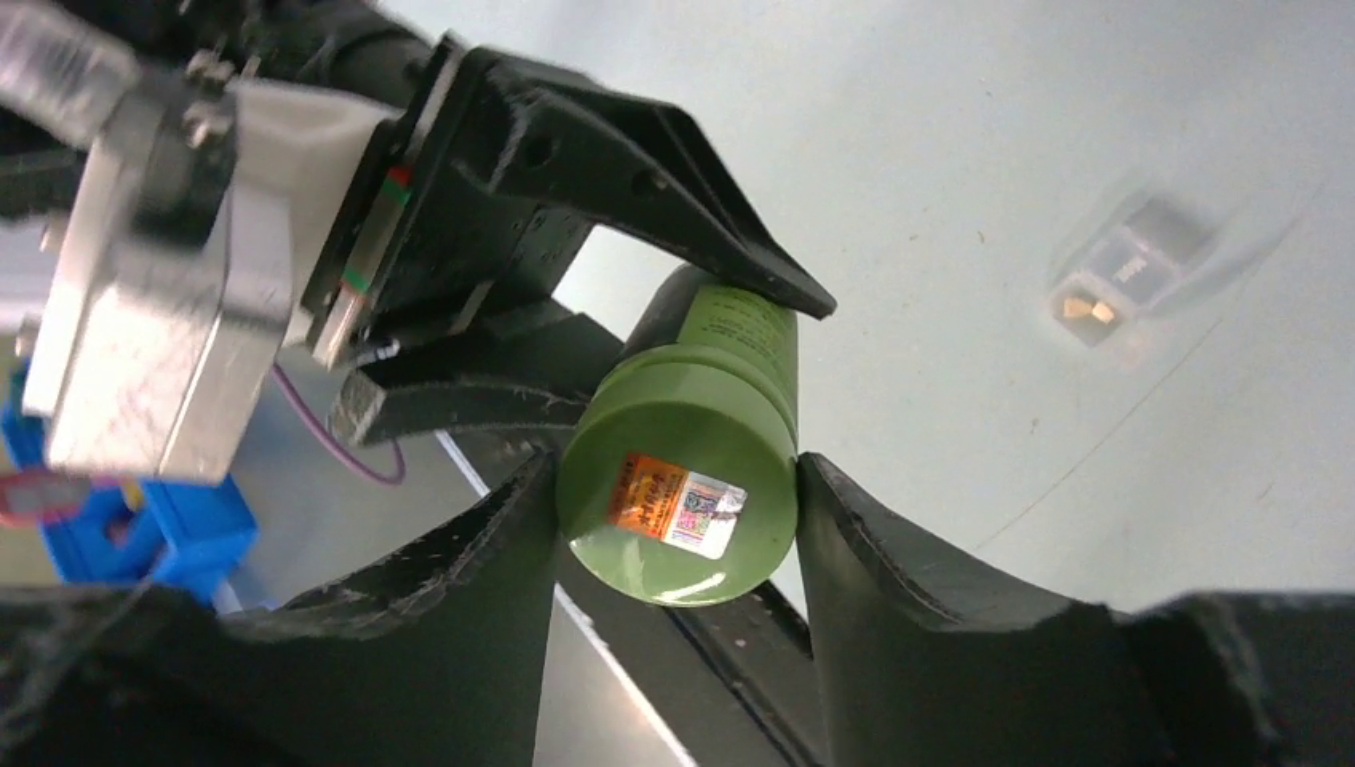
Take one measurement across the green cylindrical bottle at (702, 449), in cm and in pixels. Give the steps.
Actual size ≈ 4.3 cm
Edges: (594, 400), (796, 492)
Apparent size = √((796 - 594)² + (492 - 400)²) = 222 px
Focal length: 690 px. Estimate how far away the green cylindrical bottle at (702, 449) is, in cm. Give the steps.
Depth = focal length · actual size / apparent size = 690 · 4.3 / 222 = 13.4 cm
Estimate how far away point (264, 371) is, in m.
0.103
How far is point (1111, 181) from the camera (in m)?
0.363
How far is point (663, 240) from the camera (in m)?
0.172
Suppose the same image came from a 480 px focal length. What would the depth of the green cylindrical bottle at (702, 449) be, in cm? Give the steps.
Depth = focal length · actual size / apparent size = 480 · 4.3 / 222 = 9.3 cm
